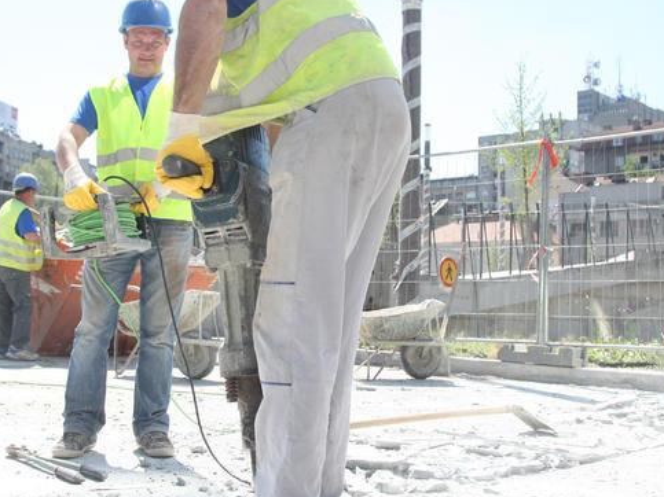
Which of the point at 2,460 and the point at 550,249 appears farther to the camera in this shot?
the point at 550,249

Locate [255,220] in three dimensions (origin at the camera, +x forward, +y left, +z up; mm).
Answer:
(2336, 218, 80)

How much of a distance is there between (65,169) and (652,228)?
595 cm

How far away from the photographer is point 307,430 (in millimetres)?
2078

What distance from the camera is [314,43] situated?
7.05 ft

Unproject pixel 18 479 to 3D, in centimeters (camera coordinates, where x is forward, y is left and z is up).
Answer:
(309, 118, -87)

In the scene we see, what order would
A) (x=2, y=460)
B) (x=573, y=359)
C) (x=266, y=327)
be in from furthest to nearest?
(x=573, y=359)
(x=2, y=460)
(x=266, y=327)

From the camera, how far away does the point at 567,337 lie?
785cm

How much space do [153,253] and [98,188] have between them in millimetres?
454

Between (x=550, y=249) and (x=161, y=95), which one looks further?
(x=550, y=249)

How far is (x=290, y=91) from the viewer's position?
2.14 metres

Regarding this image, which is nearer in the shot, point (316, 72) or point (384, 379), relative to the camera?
point (316, 72)

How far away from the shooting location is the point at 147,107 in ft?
12.7

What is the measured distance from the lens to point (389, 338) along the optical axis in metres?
7.27

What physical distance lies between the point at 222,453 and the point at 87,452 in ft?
2.01

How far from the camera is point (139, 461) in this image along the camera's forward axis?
141 inches

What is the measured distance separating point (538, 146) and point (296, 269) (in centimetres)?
651

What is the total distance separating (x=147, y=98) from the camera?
3.92 meters

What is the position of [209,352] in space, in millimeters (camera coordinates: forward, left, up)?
(7465, 1106, -934)

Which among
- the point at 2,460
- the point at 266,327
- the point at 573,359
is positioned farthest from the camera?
the point at 573,359

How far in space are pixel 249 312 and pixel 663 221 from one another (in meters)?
6.50

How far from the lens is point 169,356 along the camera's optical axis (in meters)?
3.83

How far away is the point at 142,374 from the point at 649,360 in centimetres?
547
